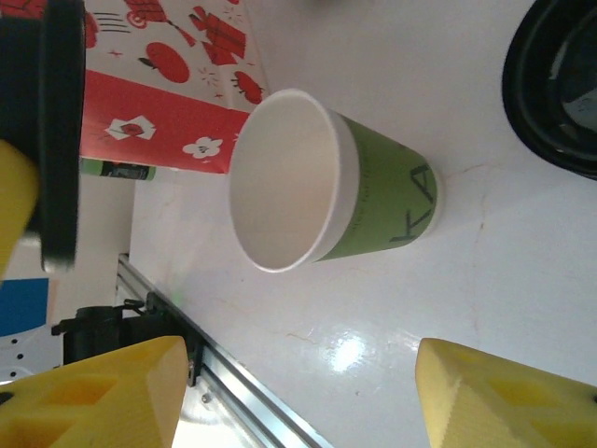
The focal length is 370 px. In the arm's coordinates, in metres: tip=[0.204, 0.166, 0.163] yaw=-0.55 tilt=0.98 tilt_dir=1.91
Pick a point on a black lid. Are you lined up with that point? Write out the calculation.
Black lid: at (550, 70)
Going straight down, the gripper lands at: (519, 305)
Gap right in the picture ≈ 0.028 m
Gap up in the picture ≈ 0.105 m
Picture right, in the arm's axes = (cos(yaw), sin(yaw)) = (cos(-0.55), sin(-0.55)) = (0.853, -0.523)
Picture up, in the arm's axes = (-sin(yaw), cos(yaw)) = (0.523, 0.853)
Move = gap right × picture right + gap up × picture up = 0.028 × (0.853, -0.523) + 0.105 × (0.523, 0.853) = (0.079, 0.075) m
New position = tip + move = (0.204, 0.166) + (0.079, 0.075) = (0.283, 0.241) m
Length of the move = √(0.079² + 0.075²) = 0.109 m
Lined up (within 0.02 m)? 0.109 ≥ 0.02, so no
